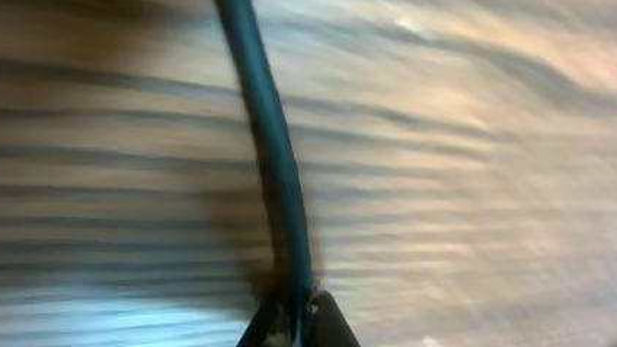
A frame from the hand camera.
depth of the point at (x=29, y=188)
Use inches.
2.6 in
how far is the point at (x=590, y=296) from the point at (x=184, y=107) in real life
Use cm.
13.9 cm
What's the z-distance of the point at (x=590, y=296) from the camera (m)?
0.147 m
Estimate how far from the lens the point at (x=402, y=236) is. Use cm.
10.0 cm
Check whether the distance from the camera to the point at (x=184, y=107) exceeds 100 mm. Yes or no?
No
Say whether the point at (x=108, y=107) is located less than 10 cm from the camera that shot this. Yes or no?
Yes
